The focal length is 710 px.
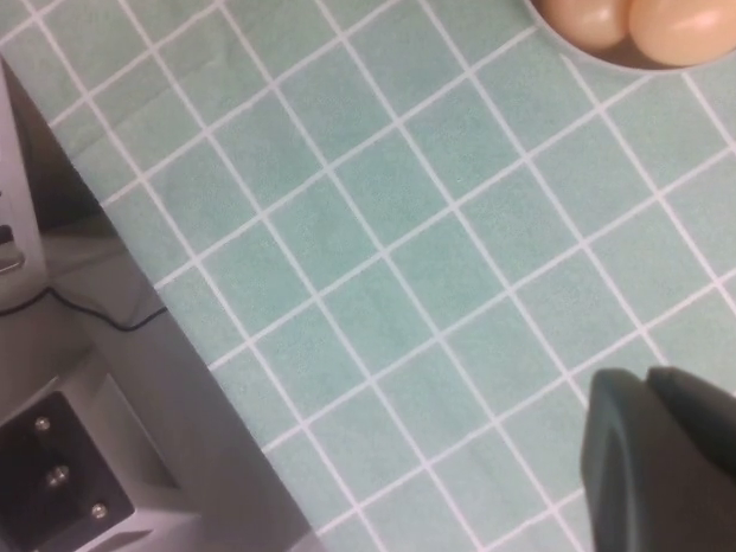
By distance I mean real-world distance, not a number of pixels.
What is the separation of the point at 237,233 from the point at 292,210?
1.15 inches

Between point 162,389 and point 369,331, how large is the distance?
0.137 meters

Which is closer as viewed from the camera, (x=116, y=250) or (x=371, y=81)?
(x=371, y=81)

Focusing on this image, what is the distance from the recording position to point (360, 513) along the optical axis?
0.345 meters

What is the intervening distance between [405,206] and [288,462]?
136 millimetres

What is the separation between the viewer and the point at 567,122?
13.08 inches

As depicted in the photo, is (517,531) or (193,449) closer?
(517,531)

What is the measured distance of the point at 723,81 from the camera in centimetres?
32.7

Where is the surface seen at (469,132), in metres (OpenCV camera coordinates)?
(0.048, -0.067, 0.336)

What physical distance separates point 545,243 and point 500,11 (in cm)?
10.9

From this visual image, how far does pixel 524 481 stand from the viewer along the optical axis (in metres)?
0.337

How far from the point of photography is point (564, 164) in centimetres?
33.3

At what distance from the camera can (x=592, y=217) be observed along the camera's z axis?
333 millimetres

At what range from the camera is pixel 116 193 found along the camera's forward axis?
35.2 cm

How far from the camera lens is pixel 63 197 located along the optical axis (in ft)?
1.273

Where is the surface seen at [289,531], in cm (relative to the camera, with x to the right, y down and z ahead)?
(-4.3, 14.1, 39.4)

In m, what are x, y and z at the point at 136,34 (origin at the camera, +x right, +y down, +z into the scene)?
(-0.112, -0.117, 0.349)

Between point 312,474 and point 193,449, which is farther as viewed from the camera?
point 193,449

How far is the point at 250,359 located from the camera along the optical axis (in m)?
0.348

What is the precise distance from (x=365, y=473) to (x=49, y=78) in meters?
0.247

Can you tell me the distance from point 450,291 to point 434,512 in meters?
0.106
